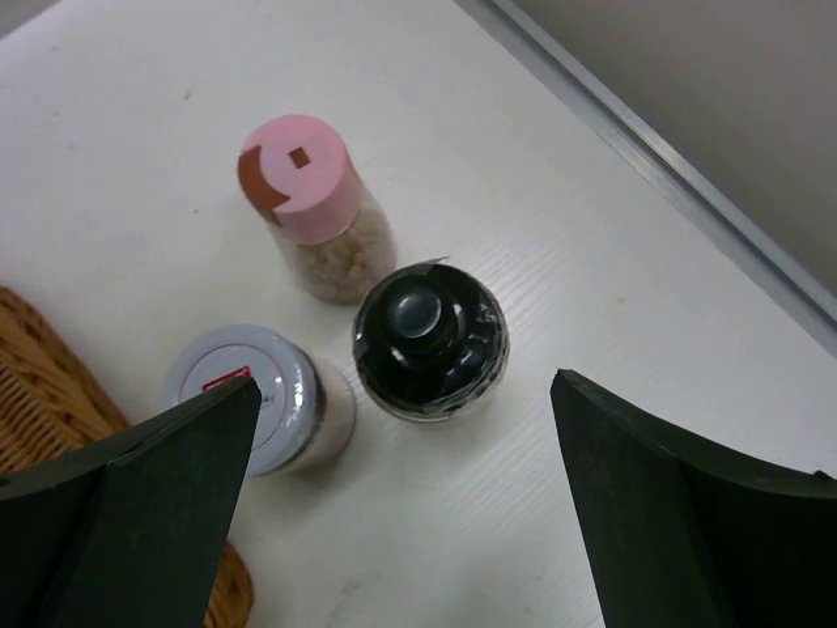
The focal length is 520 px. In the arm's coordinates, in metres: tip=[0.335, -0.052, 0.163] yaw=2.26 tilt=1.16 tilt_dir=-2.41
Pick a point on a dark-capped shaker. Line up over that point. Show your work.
Dark-capped shaker: pixel (430, 343)
Spot straight below the gripper: (418, 402)
Offset right in the image ~ 0.006 m
Offset up in the image ~ 0.017 m
Image right, in the arm's axes = (cos(yaw), sin(yaw)) = (cos(2.26), sin(2.26)) = (-0.636, 0.772)
Image up, in the arm's axes = (-sin(yaw), cos(yaw)) = (-0.772, -0.636)
Move = offset right * image right + offset up * image up = 0.006 * (-0.636, 0.772) + 0.017 * (-0.772, -0.636) = (-0.017, -0.006) m
Goal = tip + move = (0.335, -0.052) + (-0.017, -0.006) = (0.318, -0.058) m
Length of the move = sqrt((-0.017)**2 + (-0.006)**2) = 0.018 m
Already lined up (within 0.02 m)? 0.018 < 0.02, so yes
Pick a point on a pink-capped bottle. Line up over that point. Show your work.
Pink-capped bottle: pixel (307, 196)
Spot straight below the gripper: (418, 402)
Offset right in the image ~ -0.043 m
Offset up in the image ~ 0.082 m
Image right, in the arm's axes = (cos(yaw), sin(yaw)) = (cos(2.26), sin(2.26)) = (-0.636, 0.772)
Image up, in the arm's axes = (-sin(yaw), cos(yaw)) = (-0.772, -0.636)
Move = offset right * image right + offset up * image up = -0.043 * (-0.636, 0.772) + 0.082 * (-0.772, -0.636) = (-0.036, -0.085) m
Goal = tip + move = (0.335, -0.052) + (-0.036, -0.085) = (0.299, -0.137) m
Length of the move = sqrt((-0.036)**2 + (-0.085)**2) = 0.092 m
Already lined up (within 0.02 m)? 0.092 >= 0.02, so no
